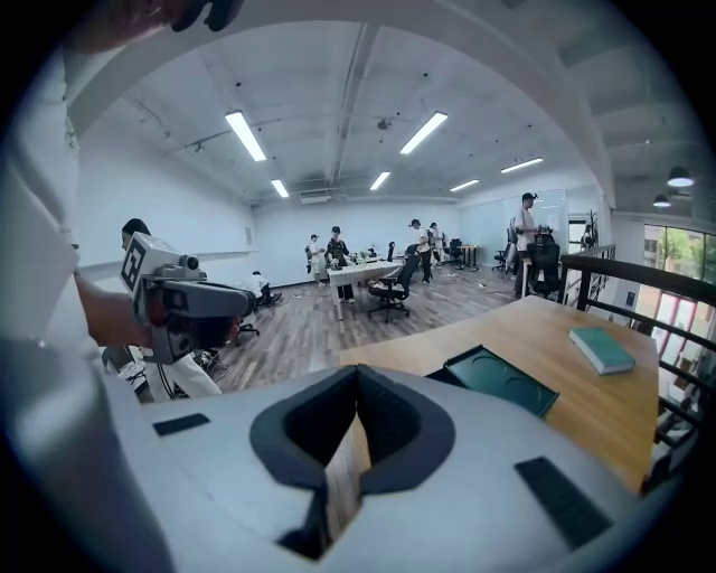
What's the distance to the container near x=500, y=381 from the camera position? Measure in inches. Approximately 10.6 in.
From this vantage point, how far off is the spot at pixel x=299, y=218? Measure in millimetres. Its depth is about 5139 mm.
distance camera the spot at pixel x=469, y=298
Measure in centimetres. I'd say 276.6 cm.
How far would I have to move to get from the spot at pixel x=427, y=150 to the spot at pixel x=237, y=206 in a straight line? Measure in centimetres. Somewhere around 536.1 cm.
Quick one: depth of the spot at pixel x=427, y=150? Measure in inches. 139.4 in or so.
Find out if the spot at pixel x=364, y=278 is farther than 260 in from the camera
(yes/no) no
